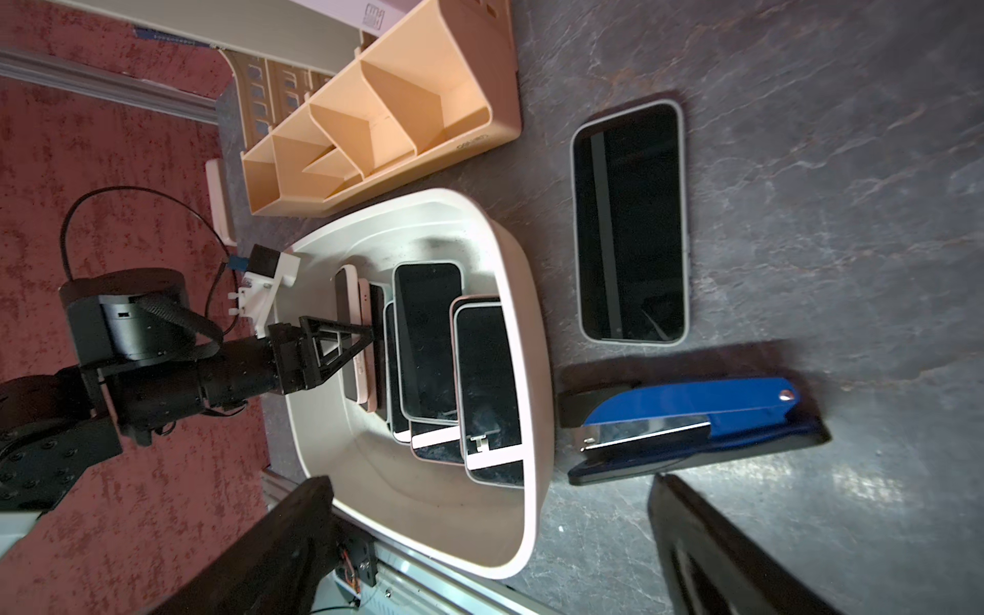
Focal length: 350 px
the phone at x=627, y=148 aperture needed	7.3 cm
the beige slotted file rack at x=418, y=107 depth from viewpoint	30.6 cm
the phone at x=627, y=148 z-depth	23.5 cm
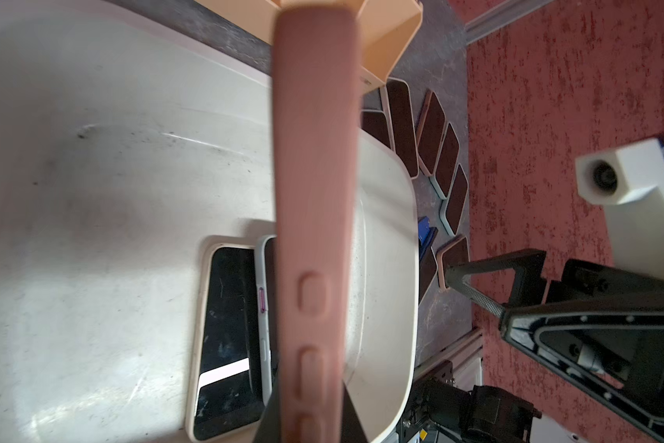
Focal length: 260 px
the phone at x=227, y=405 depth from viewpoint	22.3 cm
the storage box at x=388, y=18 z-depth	31.2 cm
